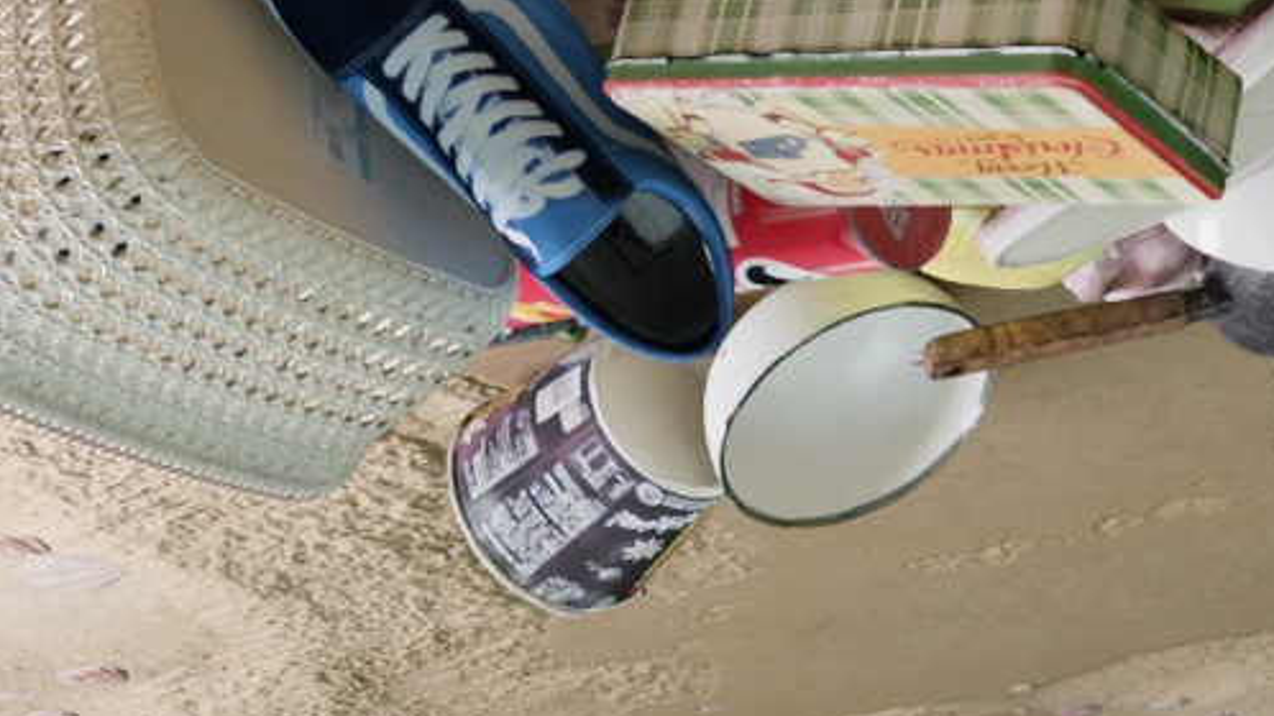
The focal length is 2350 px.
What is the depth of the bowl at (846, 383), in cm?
120.1
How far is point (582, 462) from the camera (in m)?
1.181
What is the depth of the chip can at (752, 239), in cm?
100.6
